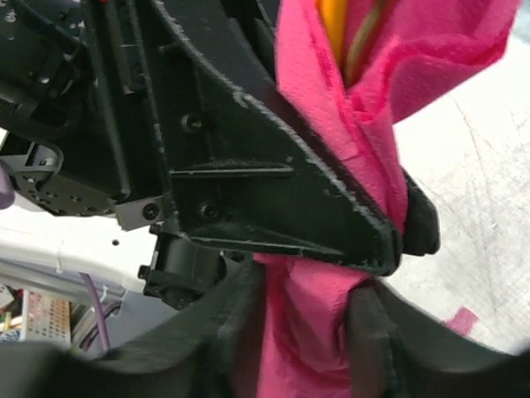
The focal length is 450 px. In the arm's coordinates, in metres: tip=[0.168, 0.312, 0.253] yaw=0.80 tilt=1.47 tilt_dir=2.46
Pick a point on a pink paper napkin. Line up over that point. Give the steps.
Pink paper napkin: at (446, 32)
Where the gripper would land: (296, 264)
Error right in the picture ≈ 0.075 m
Error up in the picture ≈ 0.022 m
Picture right, in the arm's axes = (cos(yaw), sin(yaw)) = (cos(0.80), sin(0.80)) = (0.697, 0.717)
Picture up, in the arm's axes = (-sin(yaw), cos(yaw)) = (-0.717, 0.697)
Move = error right * picture right + error up * picture up = 0.075 * (0.697, 0.717) + 0.022 * (-0.717, 0.697) = (0.037, 0.069) m
Target = tip + move = (0.168, 0.312) + (0.037, 0.069) = (0.205, 0.381) m
Distance to move = sqrt(0.037^2 + 0.069^2) = 0.078 m
Lined up to begin with (within 0.02 m)? 0.078 >= 0.02, so no
